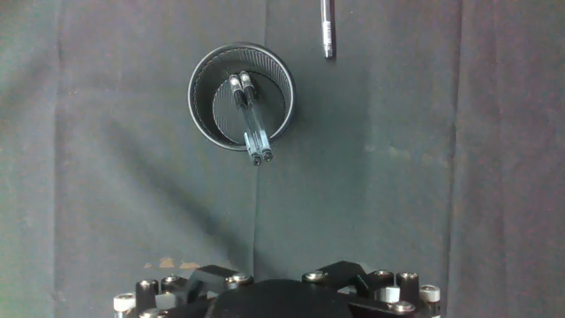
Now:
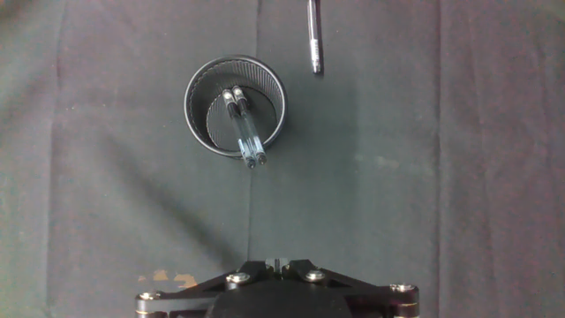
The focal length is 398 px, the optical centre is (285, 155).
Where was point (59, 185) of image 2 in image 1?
[64, 172]
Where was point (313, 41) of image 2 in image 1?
[326, 23]
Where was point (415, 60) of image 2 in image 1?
[433, 45]
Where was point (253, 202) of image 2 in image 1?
[260, 192]
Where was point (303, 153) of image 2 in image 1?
[312, 142]
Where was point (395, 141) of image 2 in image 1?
[408, 131]
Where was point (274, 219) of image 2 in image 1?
[281, 209]
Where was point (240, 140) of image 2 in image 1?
[246, 134]
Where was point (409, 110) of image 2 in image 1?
[424, 99]
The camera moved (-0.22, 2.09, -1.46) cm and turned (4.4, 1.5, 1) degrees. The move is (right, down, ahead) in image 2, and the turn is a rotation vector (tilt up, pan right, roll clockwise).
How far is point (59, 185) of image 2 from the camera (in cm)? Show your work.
Match in image 1: (64, 172)
Lens distortion: small
Corrected for the turn = (64, 172) rotated by (-4.4, -1.5, -1) degrees = (49, 207)
Shift in y = 207 - 185 = 22 px
Pixels from centre = 207 - 155 = 52 px
Depth = (focal length × move down - pixels from centre × move ahead) / shift = (398 × 2.09 - 52 × (-1.46)) / 22 = (831.82 - (-75.92)) / 22 = 907.74 / 22 = 41.3 cm
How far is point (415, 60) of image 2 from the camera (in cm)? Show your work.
Match in image 1: (433, 45)
Lens distortion: small
Corrected for the turn = (433, 45) rotated by (-4.4, -1.5, -1) degrees = (417, 76)
Shift in y = 76 - 60 = 16 px
Pixels from centre = 76 - 155 = -79 px
Depth = (focal length × move down - pixels from centre × move ahead) / shift = (398 × 2.09 - (-79) × (-1.46)) / 16 = (831.82 - 115.34) / 16 = 716.48 / 16 = 44.8 cm
